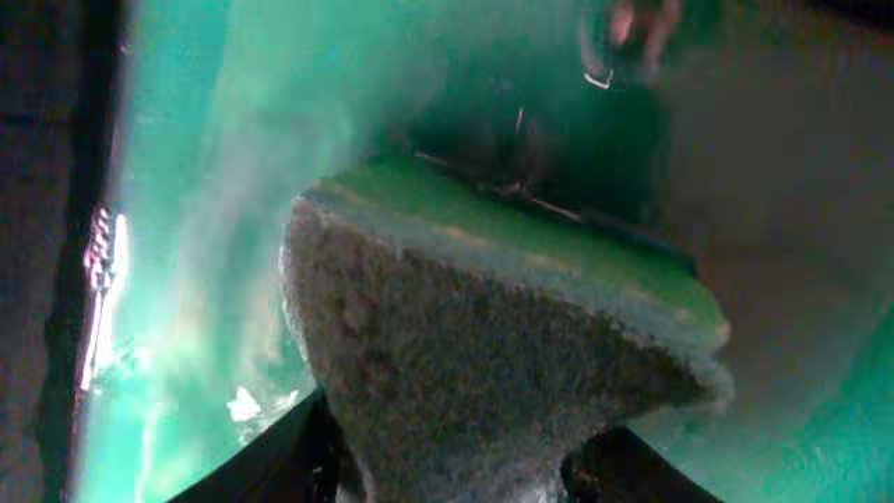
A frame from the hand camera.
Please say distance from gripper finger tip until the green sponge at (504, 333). Roughly 3.9 centimetres.
